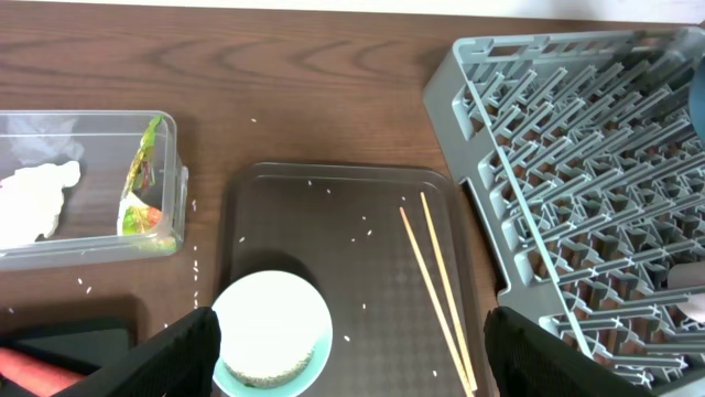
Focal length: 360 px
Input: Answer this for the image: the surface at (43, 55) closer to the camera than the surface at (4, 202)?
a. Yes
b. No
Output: b
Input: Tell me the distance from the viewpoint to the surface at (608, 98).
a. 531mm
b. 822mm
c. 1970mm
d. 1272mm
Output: a
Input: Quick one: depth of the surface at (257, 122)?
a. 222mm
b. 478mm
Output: b
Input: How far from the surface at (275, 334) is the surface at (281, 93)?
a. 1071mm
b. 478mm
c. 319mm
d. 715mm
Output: c
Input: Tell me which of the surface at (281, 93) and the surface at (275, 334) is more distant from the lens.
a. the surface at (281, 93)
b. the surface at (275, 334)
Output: a
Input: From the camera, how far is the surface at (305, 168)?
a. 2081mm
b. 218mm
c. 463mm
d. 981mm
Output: c
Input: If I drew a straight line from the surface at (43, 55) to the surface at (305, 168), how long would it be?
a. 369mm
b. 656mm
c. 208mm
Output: a
